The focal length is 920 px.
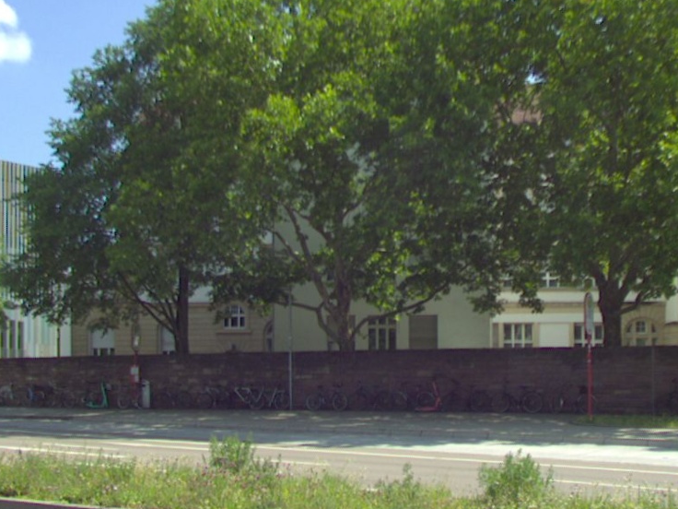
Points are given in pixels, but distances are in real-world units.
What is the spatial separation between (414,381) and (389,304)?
6.73 metres

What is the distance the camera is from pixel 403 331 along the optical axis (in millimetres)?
44472

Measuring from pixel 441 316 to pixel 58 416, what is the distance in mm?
18414

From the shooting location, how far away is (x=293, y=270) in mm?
39081

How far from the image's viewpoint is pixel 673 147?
23336 mm

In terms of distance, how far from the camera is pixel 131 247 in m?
31.3

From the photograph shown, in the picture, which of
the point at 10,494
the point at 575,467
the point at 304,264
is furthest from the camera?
the point at 304,264

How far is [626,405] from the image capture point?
29.9 meters

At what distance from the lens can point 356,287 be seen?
40060 millimetres

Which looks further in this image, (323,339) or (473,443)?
(323,339)

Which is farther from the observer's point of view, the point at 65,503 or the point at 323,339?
the point at 323,339

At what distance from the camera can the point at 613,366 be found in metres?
30.2

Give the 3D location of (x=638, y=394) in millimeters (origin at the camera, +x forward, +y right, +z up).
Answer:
(29827, 9765, -4418)

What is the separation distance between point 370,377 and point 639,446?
14902 millimetres

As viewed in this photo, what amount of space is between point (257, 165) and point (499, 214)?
394 inches

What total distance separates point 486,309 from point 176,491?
104 ft

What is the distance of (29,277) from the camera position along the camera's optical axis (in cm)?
3793

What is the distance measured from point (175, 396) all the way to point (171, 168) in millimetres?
9849

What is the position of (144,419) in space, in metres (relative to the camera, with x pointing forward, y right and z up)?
(32.41, -6.98, -5.74)

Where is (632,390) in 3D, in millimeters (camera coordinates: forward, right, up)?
(29959, 9597, -4336)

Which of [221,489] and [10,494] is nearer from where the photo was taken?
[221,489]

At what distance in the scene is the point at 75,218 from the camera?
3477cm

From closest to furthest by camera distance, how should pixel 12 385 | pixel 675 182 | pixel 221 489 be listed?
pixel 221 489, pixel 675 182, pixel 12 385
